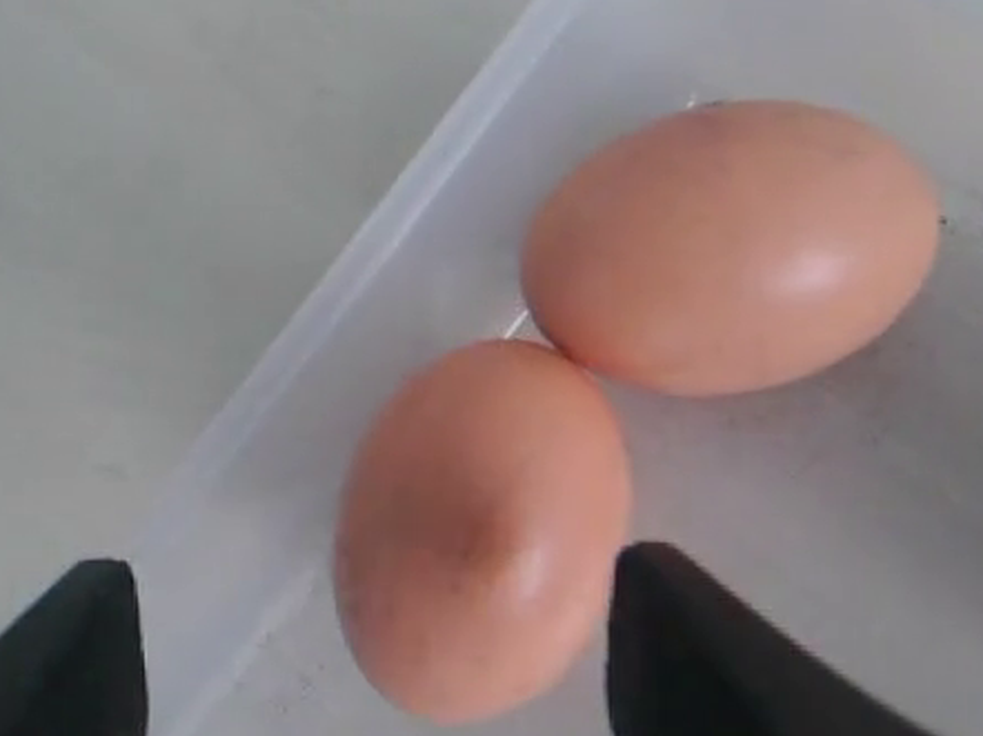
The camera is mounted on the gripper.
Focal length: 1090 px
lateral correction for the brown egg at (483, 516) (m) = right by 0.015
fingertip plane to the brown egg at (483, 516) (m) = 0.026
